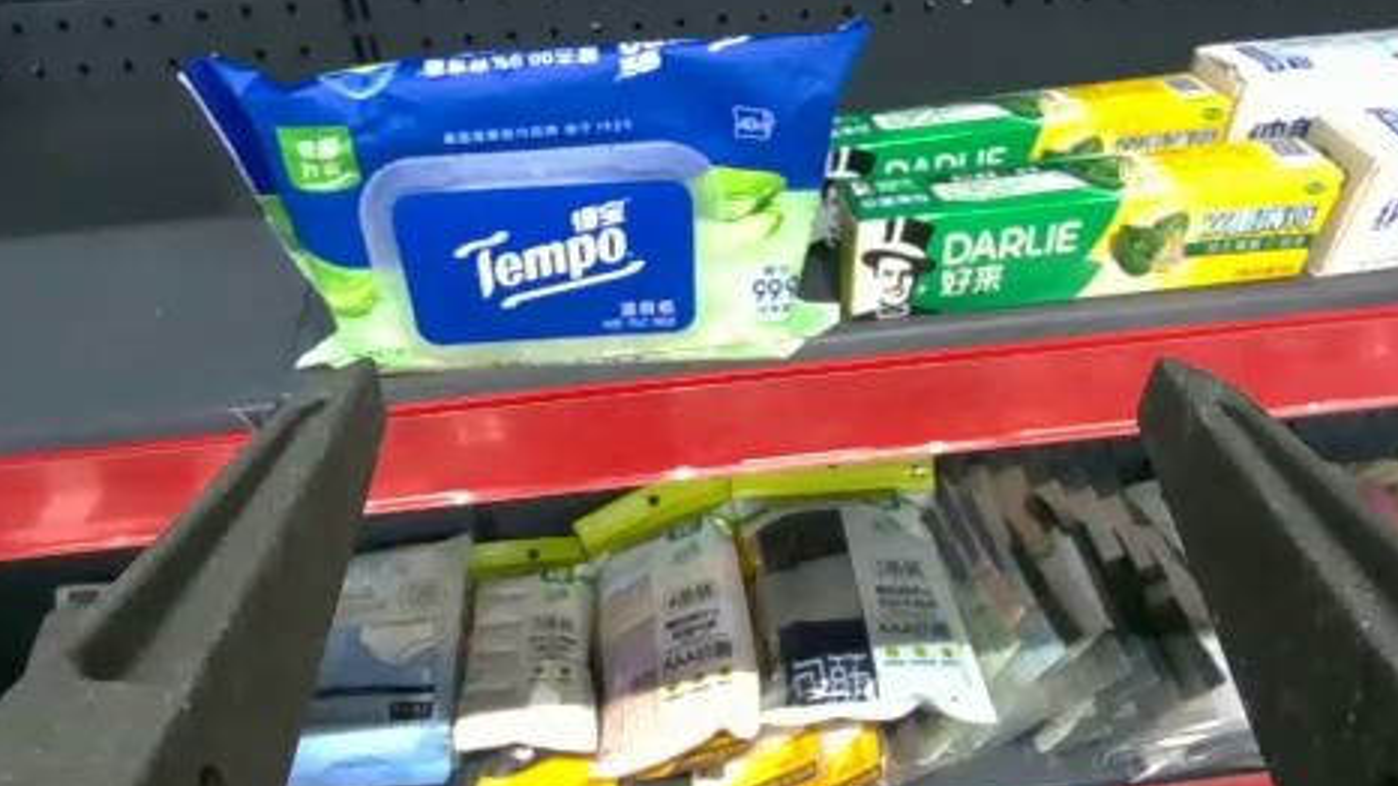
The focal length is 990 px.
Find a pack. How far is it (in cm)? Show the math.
Location: (541, 205)
Edge pixels: (269, 218), (820, 190)
Apparent size = √((820 − 269)² + (218 − 190)²) = 552 px
Real size ≈ 18.9 cm
Distance = focal length × real size ÷ apparent size = 990 × 18.9 ÷ 552 = 33.9 cm
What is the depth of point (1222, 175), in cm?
39.2
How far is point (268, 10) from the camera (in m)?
0.536
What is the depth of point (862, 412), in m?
0.406
